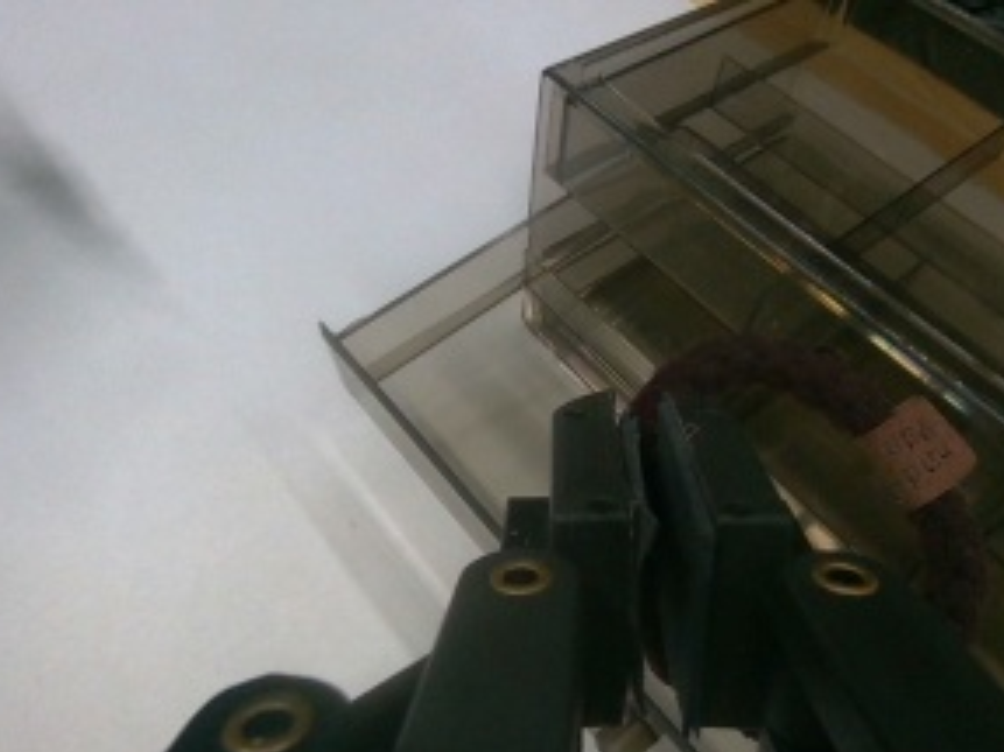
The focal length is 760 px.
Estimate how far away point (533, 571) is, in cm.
7.1
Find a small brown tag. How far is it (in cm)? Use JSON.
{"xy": [914, 445], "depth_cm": 9.4}
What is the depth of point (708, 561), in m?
0.074
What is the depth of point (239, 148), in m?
0.321
